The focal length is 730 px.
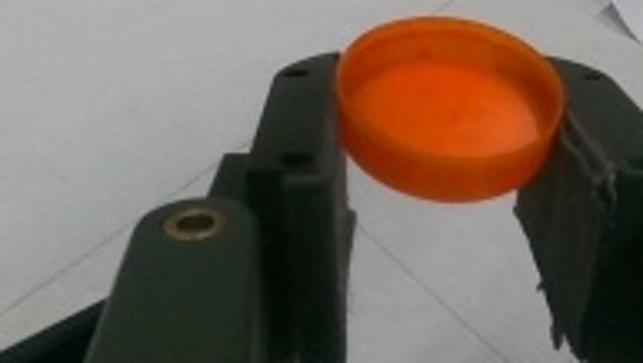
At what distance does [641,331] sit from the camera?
0.086m

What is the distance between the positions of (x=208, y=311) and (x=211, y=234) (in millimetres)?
13

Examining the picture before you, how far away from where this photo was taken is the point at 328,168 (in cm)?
8.3

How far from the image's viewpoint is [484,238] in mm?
166

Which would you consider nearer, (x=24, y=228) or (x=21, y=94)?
(x=24, y=228)

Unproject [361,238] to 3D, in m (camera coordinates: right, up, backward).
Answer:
(0.010, -0.013, -0.168)

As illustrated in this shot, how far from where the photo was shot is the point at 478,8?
0.208 metres

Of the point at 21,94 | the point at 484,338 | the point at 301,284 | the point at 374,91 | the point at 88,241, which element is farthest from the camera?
the point at 21,94

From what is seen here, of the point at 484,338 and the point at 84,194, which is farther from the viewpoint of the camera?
the point at 84,194

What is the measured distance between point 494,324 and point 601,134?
0.076 metres

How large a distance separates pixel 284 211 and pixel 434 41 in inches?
1.62

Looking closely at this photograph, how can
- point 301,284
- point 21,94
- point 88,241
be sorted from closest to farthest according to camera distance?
point 301,284
point 88,241
point 21,94

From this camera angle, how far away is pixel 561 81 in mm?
102

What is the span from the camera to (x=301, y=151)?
8.6 centimetres

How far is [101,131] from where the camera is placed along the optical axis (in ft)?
0.627

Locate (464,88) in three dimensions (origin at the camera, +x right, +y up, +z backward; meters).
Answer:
(0.021, 0.014, -0.105)

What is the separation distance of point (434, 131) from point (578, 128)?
0.020m

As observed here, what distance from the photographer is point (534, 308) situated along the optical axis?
155mm

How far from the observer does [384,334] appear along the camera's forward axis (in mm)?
154

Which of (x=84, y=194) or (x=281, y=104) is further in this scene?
(x=84, y=194)

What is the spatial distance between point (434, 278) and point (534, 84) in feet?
0.224

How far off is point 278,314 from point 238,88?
11.8cm

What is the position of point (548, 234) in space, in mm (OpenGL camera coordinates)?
(32, -8, -100)
